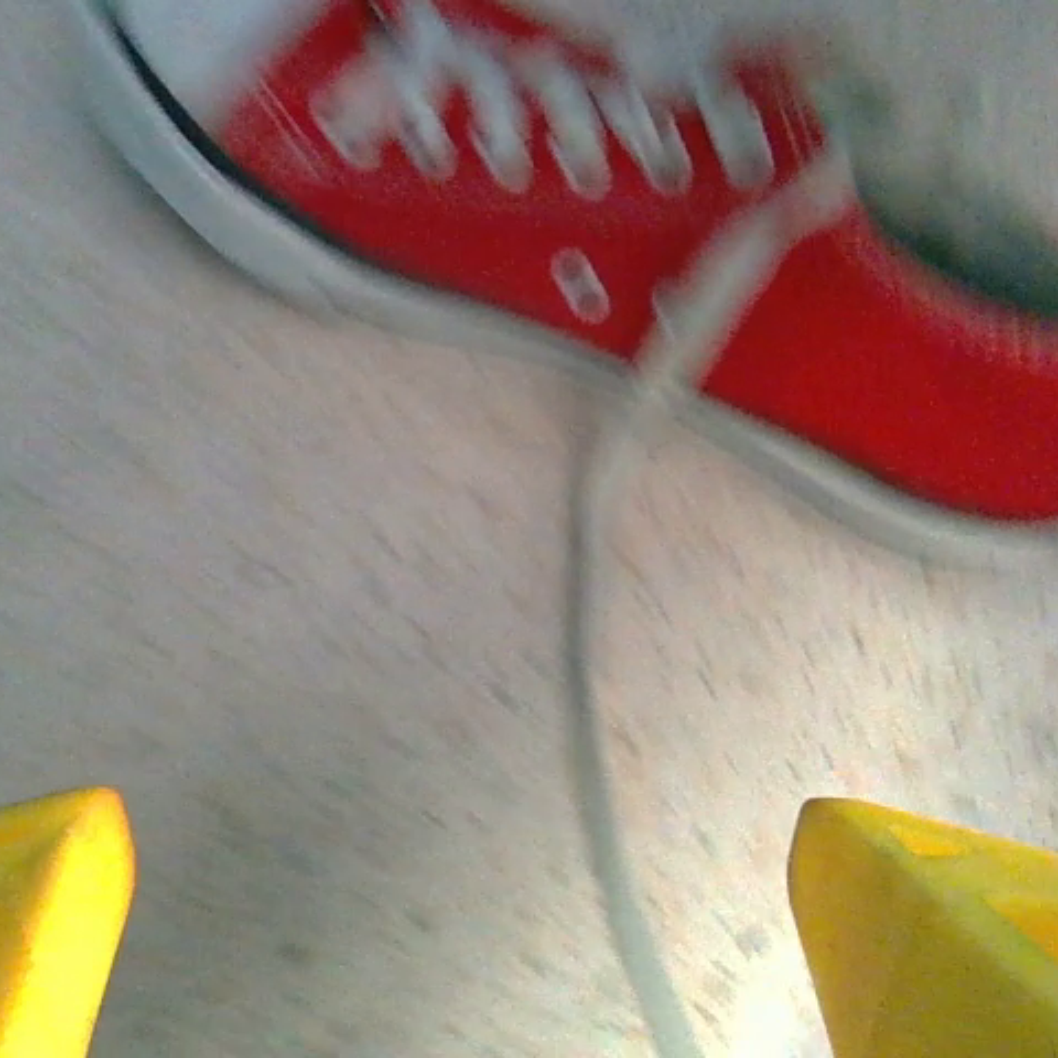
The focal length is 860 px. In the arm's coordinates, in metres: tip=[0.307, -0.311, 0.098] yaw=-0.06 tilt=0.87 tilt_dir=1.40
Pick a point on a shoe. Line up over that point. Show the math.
Shoe: pixel (452, 170)
Spot straight below the gripper: (404, 859)
Error right in the picture ≈ 0.002 m
Error up in the picture ≈ 0.127 m
Picture right, in the arm's axes = (cos(yaw), sin(yaw)) = (cos(-0.06), sin(-0.06)) = (0.998, -0.060)
Picture up, in the arm's axes = (-sin(yaw), cos(yaw)) = (0.060, 0.998)
Move = error right × picture right + error up × picture up = 0.002 × (0.998, -0.060) + 0.127 × (0.060, 0.998) = (0.010, 0.127) m
Target = tip + move = (0.307, -0.311) + (0.010, 0.127) = (0.317, -0.184) m
Distance to move = √(0.010² + 0.127²) = 0.127 m
Lined up to begin with (within 0.02 m)? 0.127 ≥ 0.02, so no
